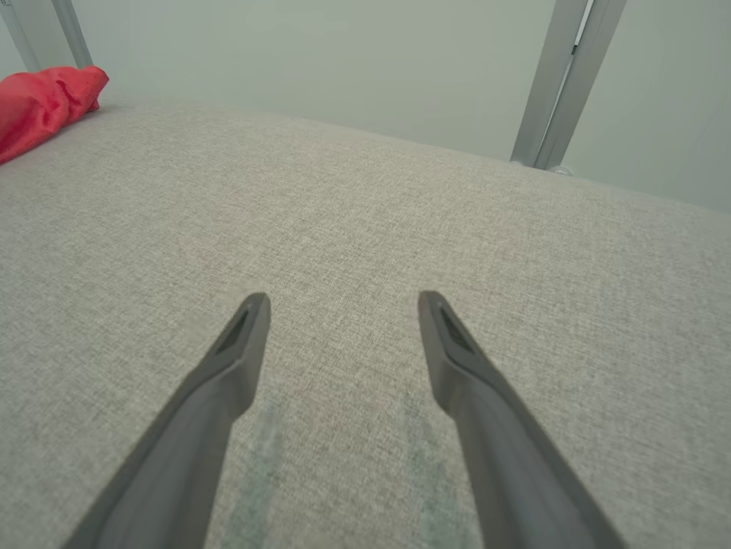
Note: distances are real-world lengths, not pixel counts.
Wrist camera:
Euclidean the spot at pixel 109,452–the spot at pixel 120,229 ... 0.129 metres
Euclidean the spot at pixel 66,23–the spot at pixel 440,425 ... 1.072 metres
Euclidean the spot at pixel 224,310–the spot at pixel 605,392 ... 0.146 metres
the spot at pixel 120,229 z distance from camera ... 0.196 metres
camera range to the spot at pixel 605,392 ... 0.136 metres
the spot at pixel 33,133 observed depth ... 0.274 metres
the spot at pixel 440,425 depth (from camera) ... 0.124 metres
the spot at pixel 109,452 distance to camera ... 0.112 metres
